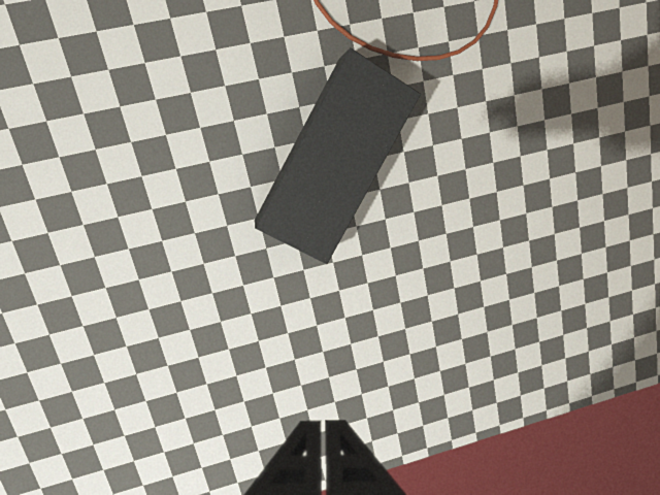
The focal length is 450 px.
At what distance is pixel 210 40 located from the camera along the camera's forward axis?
310mm

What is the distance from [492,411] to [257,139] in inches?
12.77

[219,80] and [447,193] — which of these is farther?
[447,193]

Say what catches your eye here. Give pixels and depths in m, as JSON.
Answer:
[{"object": "box", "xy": [336, 156], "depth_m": 0.302}]

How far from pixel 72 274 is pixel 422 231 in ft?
0.89

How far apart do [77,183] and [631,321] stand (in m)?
0.49

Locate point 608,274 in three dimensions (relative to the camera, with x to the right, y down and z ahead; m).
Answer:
(0.256, 0.025, 0.408)

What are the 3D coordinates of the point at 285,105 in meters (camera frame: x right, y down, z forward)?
(-0.033, -0.104, 0.328)

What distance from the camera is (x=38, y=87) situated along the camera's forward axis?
298 millimetres

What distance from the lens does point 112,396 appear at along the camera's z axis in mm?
351

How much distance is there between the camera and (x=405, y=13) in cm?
32.9

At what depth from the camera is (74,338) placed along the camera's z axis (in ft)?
1.11

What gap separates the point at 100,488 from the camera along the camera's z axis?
1.200 ft

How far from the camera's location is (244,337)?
36.0cm

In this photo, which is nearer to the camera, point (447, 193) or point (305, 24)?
point (305, 24)

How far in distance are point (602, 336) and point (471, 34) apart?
0.30 metres

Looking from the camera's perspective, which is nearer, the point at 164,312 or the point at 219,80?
the point at 219,80

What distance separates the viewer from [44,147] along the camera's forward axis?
30.7 centimetres
